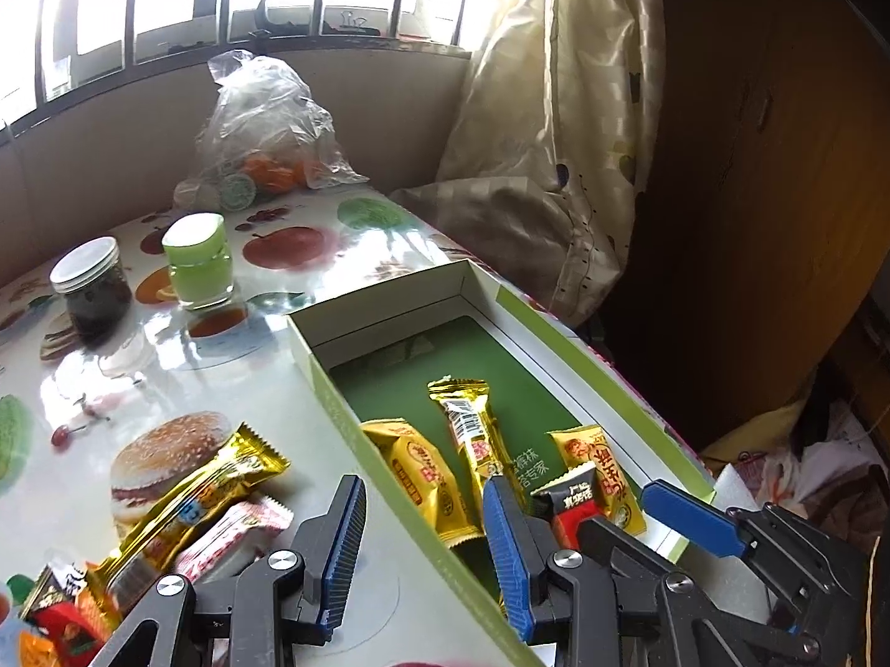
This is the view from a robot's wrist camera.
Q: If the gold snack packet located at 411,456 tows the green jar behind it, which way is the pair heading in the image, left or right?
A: right
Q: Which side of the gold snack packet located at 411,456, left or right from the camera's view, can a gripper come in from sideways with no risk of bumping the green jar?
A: right
